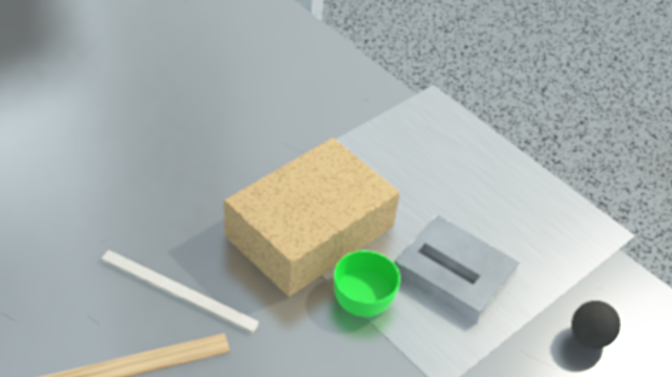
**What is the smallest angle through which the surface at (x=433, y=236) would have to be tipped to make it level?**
1°

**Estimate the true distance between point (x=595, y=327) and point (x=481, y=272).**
11.2 cm

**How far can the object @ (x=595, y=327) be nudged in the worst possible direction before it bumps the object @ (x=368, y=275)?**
15.3 cm

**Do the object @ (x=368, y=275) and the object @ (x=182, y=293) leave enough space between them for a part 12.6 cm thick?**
no

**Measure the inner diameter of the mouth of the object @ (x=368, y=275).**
5.5 cm

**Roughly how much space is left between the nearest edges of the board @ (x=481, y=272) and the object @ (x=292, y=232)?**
3.0 cm

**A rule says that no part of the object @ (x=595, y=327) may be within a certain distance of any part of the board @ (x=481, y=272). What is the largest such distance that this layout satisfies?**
6.5 cm

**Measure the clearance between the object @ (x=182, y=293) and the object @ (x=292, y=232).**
3.9 cm

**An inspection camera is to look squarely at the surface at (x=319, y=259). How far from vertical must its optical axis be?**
90°

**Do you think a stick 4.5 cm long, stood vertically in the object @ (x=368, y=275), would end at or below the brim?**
no

